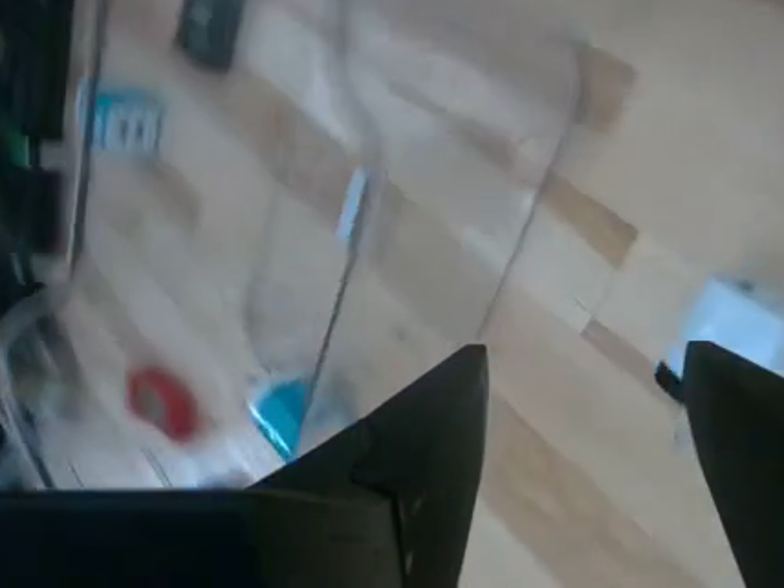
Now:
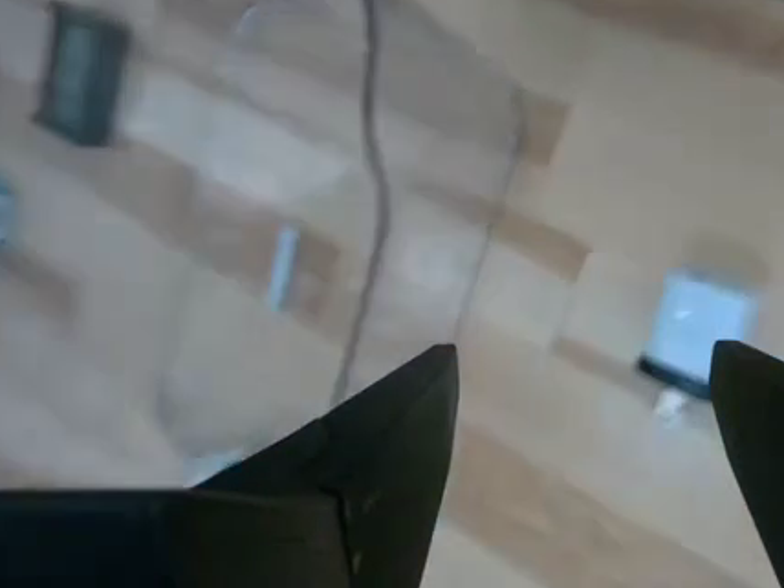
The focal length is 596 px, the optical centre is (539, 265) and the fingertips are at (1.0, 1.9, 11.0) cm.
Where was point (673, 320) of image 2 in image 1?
[705, 330]
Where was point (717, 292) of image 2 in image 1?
[758, 307]
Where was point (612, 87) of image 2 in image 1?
[687, 50]
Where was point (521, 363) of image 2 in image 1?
[553, 341]
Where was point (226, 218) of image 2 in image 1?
[314, 154]
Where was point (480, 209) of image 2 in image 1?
[532, 170]
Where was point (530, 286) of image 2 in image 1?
[572, 262]
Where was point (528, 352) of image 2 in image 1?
[561, 331]
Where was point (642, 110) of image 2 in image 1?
[717, 81]
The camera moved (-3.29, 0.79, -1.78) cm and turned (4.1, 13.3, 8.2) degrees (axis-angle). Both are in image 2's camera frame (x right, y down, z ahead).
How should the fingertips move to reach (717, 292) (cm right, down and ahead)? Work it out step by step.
In image 1: (758, 307)
Lens distortion: small
Without the rotation = (758, 307) rotated by (-4.1, -13.3, -8.2) degrees = (618, 326)
Shift in x = 618 − 717 = -99 px
Pixels from centre = 618 − 539 = 79 px
Depth = (focal length × move right − pixels from centre × move ahead) / shift = (596 × (-3.29) − 79 × (-1.78)) / (-99) = (-1960.84 − (-140.62)) / (-99) = -1820.22 / (-99) = 18.4 cm
Right of the camera = (x − centre x) × depth / focal length = (717 − 539) × 18.4 / 596 = 5.5 cm
Down from the camera = (y − centre y) × depth / focal length = (292 − 265) × 18.4 / 596 = 0.8 cm
From the fingertips = (right, down, depth) − fingertips = (5.5, 0.8, 18.4) − (1.0, 1.9, 11.0) = (4.5, -1.1, 7.4) cm
Would closing now pinch that exact spot? no
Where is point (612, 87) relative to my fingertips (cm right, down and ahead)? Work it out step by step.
In image 1: (687, 50)
Lens distortion: small
Without the rotation = (687, 50) rotated by (-4.1, -13.3, -8.2) degrees = (517, 93)
Shift in x = 517 − 612 = -95 px
Pixels from centre = 517 − 539 = -22 px
Depth = (focal length × move right − pixels from centre × move ahead) / shift = (596 × (-3.29) − (-22) × (-1.78)) / (-95) = (-1960.84 − 39.16) / (-95) = -2000 / (-95) = 21.1 cm
Right of the camera = (x − centre x) × depth / focal length = (612 − 539) × 21.1 / 596 = 2.6 cm
Down from the camera = (y − centre y) × depth / focal length = (87 − 265) × 21.1 / 596 = -6.3 cm
From the fingertips = (right, down, depth) − fingertips = (2.6, -6.3, 21.1) − (1.0, 1.9, 11.0) = (1.6, -8.2, 10.1) cm
Would closing now pinch that exact spot? no
